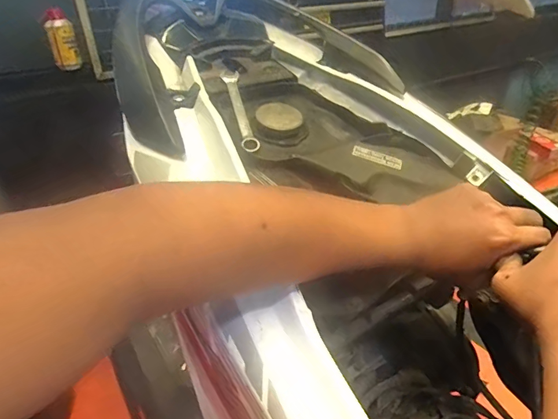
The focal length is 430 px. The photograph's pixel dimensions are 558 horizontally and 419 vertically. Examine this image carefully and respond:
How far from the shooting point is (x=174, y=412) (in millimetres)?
700

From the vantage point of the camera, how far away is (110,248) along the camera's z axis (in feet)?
0.628

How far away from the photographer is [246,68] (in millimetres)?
580

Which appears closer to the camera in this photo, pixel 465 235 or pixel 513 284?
pixel 513 284

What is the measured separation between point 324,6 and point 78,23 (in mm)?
628

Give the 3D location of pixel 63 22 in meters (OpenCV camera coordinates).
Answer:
(-0.551, -0.480, 1.149)

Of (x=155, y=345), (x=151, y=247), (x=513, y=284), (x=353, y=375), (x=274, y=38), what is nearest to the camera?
(x=151, y=247)

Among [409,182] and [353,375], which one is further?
[353,375]

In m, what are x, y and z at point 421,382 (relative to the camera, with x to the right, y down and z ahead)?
(0.188, 0.229, 0.555)

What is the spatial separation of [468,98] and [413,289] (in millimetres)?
2121

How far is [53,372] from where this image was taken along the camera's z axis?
177 millimetres

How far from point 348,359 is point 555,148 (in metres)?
1.890

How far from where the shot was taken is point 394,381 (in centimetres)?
55.1

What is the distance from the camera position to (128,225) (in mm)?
199

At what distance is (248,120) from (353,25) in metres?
0.923

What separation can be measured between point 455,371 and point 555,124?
226.6cm

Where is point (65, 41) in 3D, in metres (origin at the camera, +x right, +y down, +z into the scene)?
(-0.569, -0.451, 1.201)

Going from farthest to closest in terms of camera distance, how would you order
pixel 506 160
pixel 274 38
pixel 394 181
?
pixel 506 160, pixel 274 38, pixel 394 181

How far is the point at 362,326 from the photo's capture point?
415 millimetres

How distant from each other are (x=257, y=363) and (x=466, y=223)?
19.4 cm

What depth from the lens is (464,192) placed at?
14.22 inches

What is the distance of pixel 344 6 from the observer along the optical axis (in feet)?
4.032

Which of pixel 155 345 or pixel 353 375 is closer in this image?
pixel 353 375
